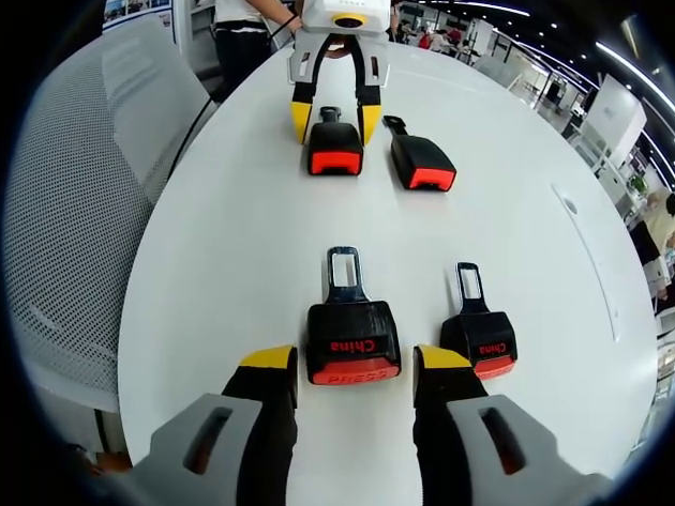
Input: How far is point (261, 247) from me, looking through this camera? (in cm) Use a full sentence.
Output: From the lens, point (261, 247) is about 16.6 centimeters away.
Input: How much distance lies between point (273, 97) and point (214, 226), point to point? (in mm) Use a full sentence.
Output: The distance of point (273, 97) from point (214, 226) is about 294 millimeters.
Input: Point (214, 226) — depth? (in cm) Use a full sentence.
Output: Point (214, 226) is at a depth of 17.3 centimeters.
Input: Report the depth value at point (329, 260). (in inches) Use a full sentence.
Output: Point (329, 260) lies at roughly 6.3 inches from the camera.
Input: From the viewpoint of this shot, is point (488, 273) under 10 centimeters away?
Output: no
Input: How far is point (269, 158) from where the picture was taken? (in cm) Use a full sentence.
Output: Point (269, 158) is at a depth of 22.3 centimeters.
